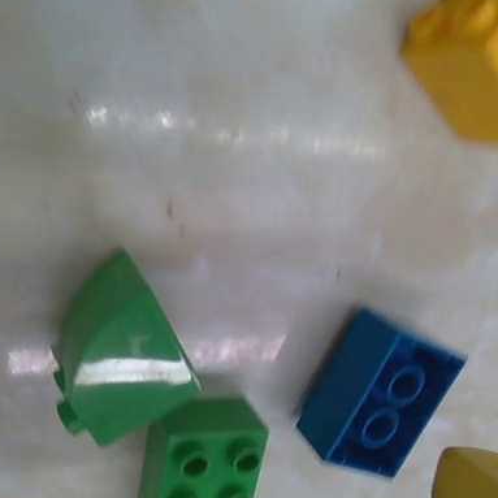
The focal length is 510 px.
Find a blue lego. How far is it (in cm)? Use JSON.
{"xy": [377, 390], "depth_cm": 16.0}
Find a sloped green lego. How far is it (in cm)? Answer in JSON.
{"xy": [125, 351], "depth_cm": 11.8}
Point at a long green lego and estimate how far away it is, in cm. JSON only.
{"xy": [196, 494], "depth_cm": 15.3}
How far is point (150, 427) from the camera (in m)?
0.160
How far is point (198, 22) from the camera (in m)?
0.126
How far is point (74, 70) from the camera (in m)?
0.121
